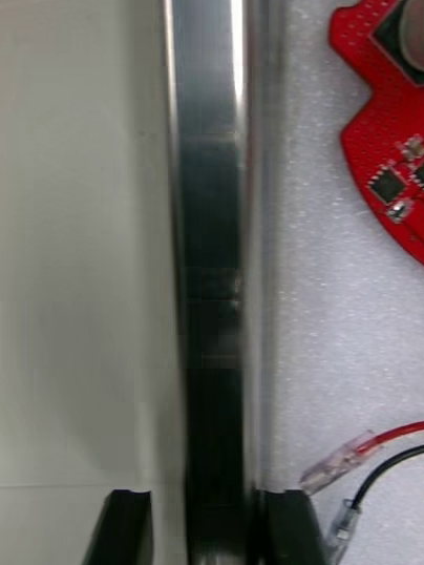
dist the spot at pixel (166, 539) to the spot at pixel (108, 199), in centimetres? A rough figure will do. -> 10 cm
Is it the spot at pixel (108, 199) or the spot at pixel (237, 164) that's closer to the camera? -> The spot at pixel (237, 164)
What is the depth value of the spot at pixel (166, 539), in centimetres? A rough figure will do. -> 11 cm
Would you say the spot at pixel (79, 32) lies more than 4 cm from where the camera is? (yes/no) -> Yes
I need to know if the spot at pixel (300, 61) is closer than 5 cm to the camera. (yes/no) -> No
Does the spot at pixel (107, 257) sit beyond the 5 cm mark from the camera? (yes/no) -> Yes
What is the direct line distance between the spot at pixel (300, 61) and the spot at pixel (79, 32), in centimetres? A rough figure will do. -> 4 cm
